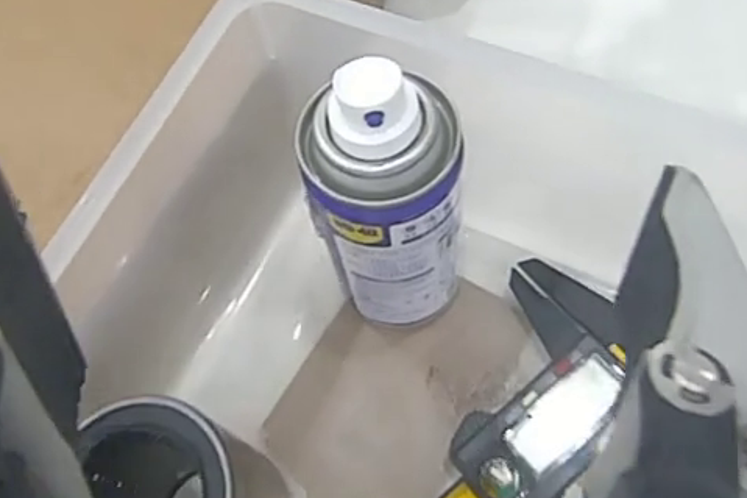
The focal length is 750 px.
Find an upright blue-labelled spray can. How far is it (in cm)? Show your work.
Location: (378, 203)
Opposite edges: (304, 190), (457, 190)
Apparent size = 457 - 304 = 153 px
Real size ≈ 3.8 cm
Depth = focal length * real size / apparent size = 750 * 3.8 / 153 = 18.6 cm
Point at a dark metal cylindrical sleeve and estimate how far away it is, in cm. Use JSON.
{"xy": [162, 497], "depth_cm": 20.1}
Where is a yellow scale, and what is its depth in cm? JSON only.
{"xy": [540, 419], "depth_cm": 22.7}
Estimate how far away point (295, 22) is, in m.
0.23
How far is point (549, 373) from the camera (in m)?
0.23
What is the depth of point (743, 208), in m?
0.18
